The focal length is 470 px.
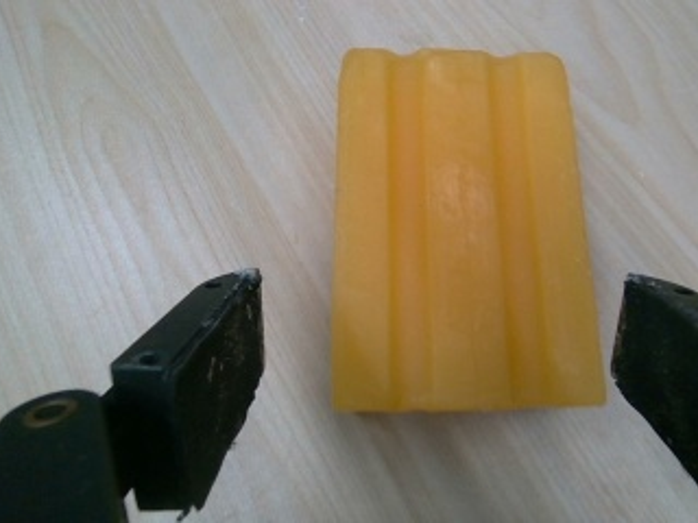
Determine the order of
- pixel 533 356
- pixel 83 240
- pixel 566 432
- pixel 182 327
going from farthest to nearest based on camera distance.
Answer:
pixel 83 240 → pixel 566 432 → pixel 533 356 → pixel 182 327

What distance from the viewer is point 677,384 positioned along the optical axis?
0.07 metres

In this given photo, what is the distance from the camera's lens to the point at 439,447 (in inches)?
5.68

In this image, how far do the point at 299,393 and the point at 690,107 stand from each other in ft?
0.58

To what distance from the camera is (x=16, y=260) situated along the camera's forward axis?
165 mm

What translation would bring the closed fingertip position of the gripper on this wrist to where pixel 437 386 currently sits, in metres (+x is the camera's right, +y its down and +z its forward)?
(0.004, 0.024, 0.009)

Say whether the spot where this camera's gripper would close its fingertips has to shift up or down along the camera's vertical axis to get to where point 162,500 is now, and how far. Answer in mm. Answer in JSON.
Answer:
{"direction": "down", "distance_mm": 26}

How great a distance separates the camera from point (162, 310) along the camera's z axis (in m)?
0.16

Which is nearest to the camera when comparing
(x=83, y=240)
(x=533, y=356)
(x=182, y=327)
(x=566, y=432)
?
(x=182, y=327)

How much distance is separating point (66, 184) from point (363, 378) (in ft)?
0.41

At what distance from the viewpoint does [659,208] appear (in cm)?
15.9

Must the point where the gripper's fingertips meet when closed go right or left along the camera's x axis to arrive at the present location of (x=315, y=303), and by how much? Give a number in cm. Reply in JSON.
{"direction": "left", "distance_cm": 3.0}

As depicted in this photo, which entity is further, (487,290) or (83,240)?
(83,240)

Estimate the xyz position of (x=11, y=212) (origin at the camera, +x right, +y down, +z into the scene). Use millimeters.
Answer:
(-113, -17, 169)

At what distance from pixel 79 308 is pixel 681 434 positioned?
166 millimetres

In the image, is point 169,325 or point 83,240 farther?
point 83,240

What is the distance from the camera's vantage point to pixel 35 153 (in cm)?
17.4

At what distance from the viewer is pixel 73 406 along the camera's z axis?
2.57 inches

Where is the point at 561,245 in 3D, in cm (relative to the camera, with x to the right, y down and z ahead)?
(5.9, -0.5, 12.7)

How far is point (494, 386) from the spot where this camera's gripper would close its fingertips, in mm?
32

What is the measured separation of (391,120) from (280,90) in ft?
0.19

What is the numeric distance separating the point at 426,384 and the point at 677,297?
6.3 centimetres

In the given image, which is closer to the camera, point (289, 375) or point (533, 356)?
point (533, 356)

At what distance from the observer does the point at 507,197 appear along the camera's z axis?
13.2 cm

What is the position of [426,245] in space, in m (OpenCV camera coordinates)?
(0.021, -0.004, 0.129)

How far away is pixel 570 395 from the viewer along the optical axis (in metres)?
0.12

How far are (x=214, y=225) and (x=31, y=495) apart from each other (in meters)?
0.12
